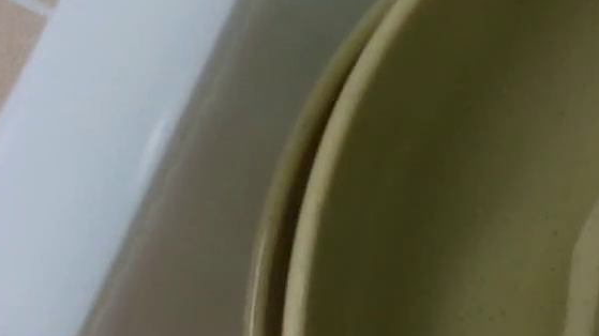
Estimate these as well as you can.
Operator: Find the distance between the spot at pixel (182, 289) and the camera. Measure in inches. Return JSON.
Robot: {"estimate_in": 10.6}
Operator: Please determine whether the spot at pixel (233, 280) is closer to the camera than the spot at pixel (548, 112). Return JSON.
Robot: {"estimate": false}
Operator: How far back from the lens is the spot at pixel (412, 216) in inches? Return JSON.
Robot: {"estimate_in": 8.6}
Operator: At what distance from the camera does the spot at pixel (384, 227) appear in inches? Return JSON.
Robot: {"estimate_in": 8.4}
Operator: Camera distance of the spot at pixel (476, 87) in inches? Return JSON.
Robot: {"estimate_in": 8.7}
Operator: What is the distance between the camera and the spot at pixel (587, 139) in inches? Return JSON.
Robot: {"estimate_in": 9.3}
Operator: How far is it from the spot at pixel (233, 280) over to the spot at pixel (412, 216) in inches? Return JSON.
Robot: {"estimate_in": 2.9}
